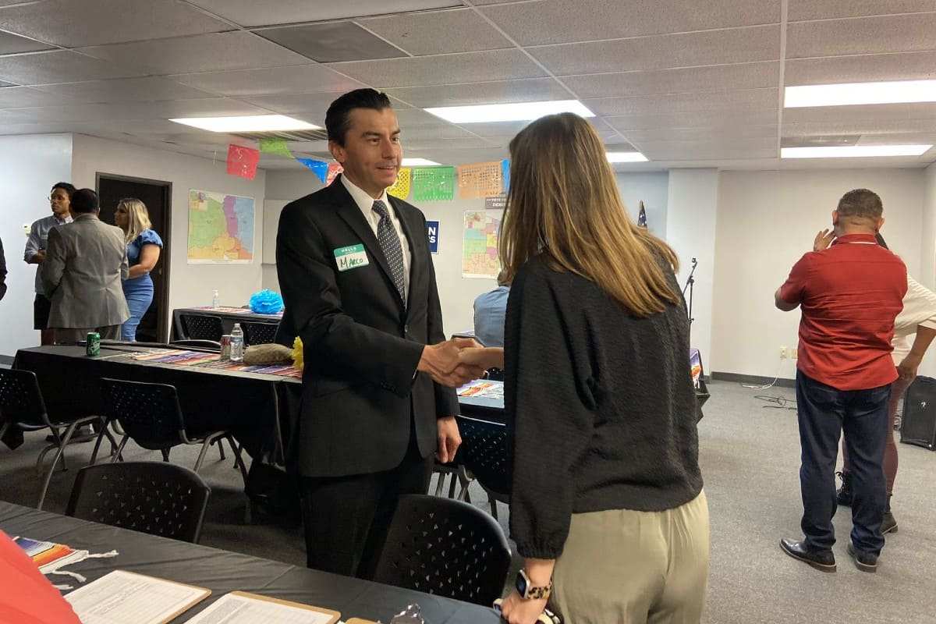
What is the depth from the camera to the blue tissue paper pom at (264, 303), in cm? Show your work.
Edges: (248, 302), (283, 302)
Physical size parallel to the image plane: about 31.1 cm
Apparent size = 283 - 248 = 35 px
Focal length: about 710 px
Depth = focal length * physical size / apparent size = 710 * 31.1 / 35 = 630.9 cm
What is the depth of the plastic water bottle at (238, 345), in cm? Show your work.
Edges: (237, 323), (237, 362)
Physical size parallel to the image plane: about 21.6 cm
Apparent size = 362 - 323 = 39 px
Depth = focal length * physical size / apparent size = 710 * 21.6 / 39 = 393.2 cm
